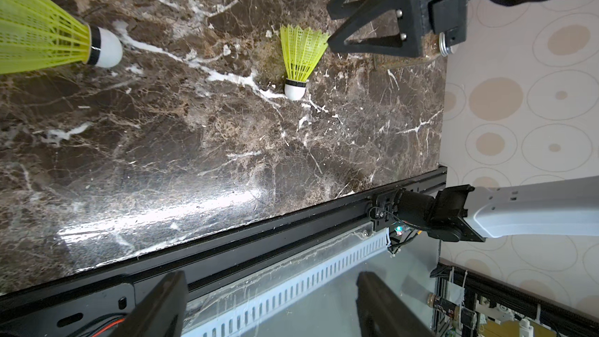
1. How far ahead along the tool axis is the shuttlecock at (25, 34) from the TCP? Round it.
The axial distance from the jaws to the shuttlecock at (25, 34) is 8 centimeters.
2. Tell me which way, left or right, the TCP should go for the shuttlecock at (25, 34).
From the hand's current position, the shuttlecock at (25, 34) is to the left.
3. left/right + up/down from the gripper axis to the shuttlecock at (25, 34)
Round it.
Aligning the claw with the shuttlecock at (25, 34) in the end effector's frame takes 14 centimeters left and 8 centimeters up.
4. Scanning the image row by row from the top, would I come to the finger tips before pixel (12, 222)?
No.
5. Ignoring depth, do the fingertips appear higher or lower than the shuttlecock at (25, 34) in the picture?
In the picture, the fingertips appear lower than the shuttlecock at (25, 34).
